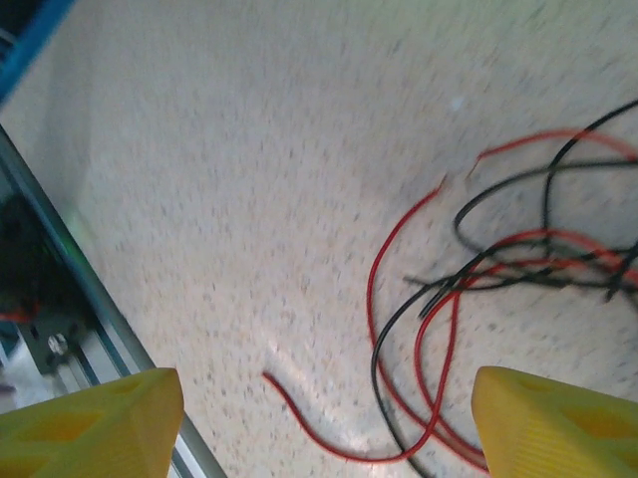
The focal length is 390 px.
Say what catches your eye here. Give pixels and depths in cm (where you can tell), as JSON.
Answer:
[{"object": "cables", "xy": [478, 272]}, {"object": "desk", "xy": [230, 149], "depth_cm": 31.0}]

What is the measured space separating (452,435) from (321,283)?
115mm

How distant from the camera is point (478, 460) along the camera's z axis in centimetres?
20.1

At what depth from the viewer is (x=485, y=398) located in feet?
0.283

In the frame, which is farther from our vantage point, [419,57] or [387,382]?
[419,57]

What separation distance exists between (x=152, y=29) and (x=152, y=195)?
7.03 inches

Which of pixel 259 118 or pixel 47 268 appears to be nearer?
pixel 259 118

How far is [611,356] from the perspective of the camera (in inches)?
7.42

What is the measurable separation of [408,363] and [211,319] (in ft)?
0.472

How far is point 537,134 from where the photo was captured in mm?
220

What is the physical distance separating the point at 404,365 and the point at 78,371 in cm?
27.7

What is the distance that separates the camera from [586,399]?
7.2 cm

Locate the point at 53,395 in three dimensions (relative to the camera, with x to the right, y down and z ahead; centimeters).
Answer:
(-23.3, 13.4, 33.7)

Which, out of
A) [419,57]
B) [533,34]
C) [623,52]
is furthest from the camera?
[419,57]

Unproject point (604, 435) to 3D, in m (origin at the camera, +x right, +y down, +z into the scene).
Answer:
(0.051, 0.034, 0.069)

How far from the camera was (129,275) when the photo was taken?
1.073 feet

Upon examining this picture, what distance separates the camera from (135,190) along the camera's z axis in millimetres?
345

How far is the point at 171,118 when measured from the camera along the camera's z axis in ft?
1.132
